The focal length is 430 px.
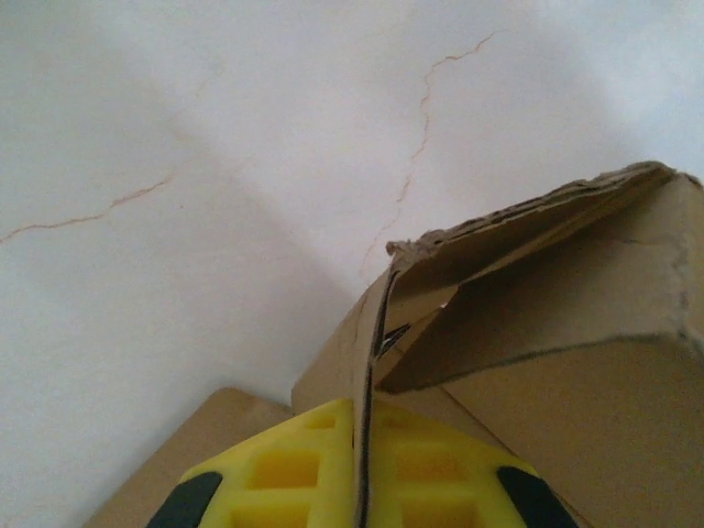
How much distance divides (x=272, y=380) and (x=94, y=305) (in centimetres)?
8.0

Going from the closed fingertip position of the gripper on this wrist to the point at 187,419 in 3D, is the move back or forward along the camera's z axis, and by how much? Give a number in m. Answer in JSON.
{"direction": "forward", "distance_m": 0.084}

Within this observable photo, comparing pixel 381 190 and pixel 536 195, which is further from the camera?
pixel 536 195

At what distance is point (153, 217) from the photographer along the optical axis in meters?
0.191

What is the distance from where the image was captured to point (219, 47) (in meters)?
0.220

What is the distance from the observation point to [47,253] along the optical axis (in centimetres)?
17.4

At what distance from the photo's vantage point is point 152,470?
0.168 meters

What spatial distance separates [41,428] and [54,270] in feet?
0.200

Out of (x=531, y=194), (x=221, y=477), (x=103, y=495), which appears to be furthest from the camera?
(x=531, y=194)

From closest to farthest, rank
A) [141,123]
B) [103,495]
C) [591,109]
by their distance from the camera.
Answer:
[103,495], [141,123], [591,109]

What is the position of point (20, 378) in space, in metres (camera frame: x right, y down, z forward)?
(-0.126, 0.044, 0.162)

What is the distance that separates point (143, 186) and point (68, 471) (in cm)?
11.8

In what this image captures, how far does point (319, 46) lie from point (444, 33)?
0.088 m

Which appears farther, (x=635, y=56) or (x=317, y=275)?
(x=635, y=56)

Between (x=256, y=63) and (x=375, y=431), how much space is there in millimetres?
208

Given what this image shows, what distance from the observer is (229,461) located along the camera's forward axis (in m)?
0.067

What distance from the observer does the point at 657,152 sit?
31.8cm

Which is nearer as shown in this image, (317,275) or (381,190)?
(317,275)

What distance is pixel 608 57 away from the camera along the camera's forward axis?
32.4 cm

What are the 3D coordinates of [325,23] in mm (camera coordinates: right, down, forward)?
(-16, -137, 245)

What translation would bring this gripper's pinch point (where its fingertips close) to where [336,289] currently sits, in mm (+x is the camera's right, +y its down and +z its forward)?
(-10, -22, 119)

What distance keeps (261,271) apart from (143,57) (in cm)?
11.7

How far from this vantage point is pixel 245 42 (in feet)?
0.740

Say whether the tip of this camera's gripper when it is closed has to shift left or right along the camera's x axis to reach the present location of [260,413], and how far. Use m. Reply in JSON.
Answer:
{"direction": "left", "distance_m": 0.041}

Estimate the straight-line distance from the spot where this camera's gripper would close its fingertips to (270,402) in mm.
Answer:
105

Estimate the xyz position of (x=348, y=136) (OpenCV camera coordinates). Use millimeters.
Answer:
(-2, -68, 233)

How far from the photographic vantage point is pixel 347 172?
22.8 cm
